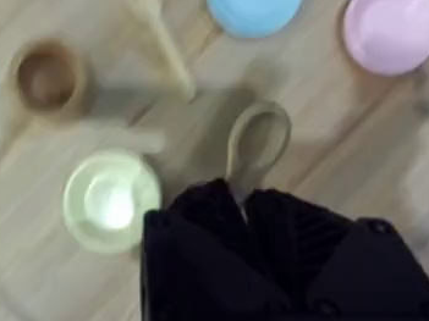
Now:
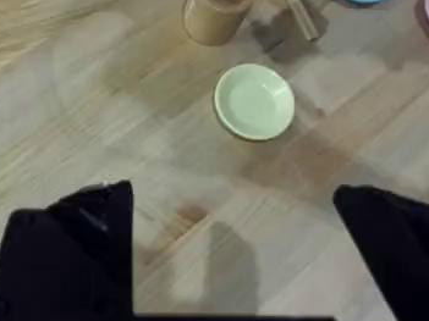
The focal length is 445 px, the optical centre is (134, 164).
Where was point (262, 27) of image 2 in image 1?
[126, 90]
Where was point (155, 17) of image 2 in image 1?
out of view
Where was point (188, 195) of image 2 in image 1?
out of view
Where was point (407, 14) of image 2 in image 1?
[325, 38]
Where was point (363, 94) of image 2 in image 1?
hidden
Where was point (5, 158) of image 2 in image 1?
out of view
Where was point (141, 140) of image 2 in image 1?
out of view
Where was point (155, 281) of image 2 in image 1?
out of view
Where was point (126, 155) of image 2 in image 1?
out of view
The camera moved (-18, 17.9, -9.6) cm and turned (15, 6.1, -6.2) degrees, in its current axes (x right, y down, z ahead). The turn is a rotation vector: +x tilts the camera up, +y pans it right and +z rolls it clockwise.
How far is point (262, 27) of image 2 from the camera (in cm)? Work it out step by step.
In image 1: (126, 90)
Lens distortion: small
Without the rotation = (126, 90) rotated by (-15, -6.1, 6.2) degrees = (80, 204)
Disparity in x = 80 - 262 = -182 px
Pixels from centre = 80 - 134 = -54 px
Depth = (focal length * move right - pixels from centre * move ahead) / disparity = (445 * (-18) - (-54) * (-9.6)) / (-182) = (-8010 - 518.4) / (-182) = -8528.4 / (-182) = 46.9 cm
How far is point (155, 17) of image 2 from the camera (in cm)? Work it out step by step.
In image 1: out of view, so can't triangulate
Depth: about 45.5 cm
